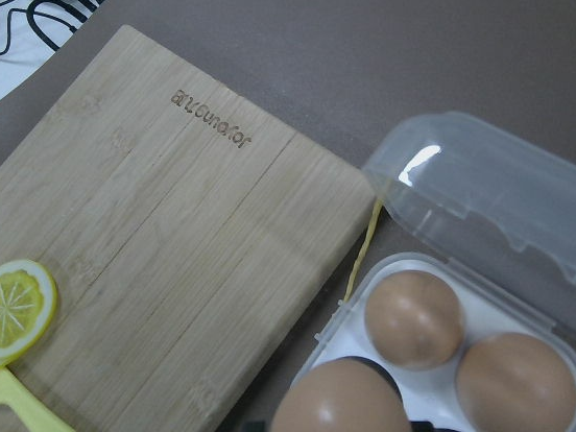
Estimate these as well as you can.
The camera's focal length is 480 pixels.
width of the egg at (414, 325) = 4.1 cm.
camera range to the egg at (414, 325) = 19.5 cm.
